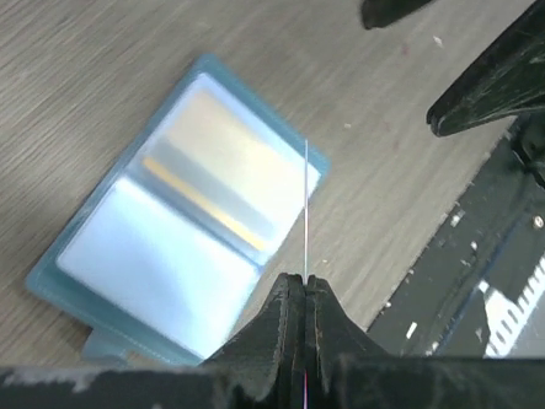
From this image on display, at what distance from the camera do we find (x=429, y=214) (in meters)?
0.355

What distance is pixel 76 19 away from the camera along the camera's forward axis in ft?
0.853

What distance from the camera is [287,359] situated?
79mm

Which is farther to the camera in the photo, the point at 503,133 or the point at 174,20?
the point at 503,133

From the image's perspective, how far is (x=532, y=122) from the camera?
0.394 meters

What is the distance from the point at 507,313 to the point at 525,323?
0.086ft

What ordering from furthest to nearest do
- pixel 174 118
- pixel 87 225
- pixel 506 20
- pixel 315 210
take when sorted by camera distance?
pixel 506 20 → pixel 315 210 → pixel 174 118 → pixel 87 225

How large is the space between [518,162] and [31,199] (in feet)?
1.187

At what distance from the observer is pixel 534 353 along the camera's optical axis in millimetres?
396

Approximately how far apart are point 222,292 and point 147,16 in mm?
158

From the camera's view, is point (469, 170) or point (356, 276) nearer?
point (356, 276)

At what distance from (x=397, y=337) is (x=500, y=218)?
137 millimetres

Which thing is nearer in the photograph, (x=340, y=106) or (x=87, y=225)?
(x=87, y=225)

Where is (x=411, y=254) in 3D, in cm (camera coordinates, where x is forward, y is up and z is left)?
(34.6, -3.7, -10.2)

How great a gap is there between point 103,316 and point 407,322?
0.686ft

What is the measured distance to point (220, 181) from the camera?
276 millimetres

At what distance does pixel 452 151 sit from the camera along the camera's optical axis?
0.366m

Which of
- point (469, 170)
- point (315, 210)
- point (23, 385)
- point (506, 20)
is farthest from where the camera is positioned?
point (506, 20)

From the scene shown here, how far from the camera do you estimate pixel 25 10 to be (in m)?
0.251

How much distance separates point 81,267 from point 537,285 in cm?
36.4

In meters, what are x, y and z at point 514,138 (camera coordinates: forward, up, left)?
(0.393, 0.056, -0.205)

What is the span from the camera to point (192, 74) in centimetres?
28.1

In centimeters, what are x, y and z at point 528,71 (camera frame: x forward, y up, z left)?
(14.2, 4.1, -7.8)
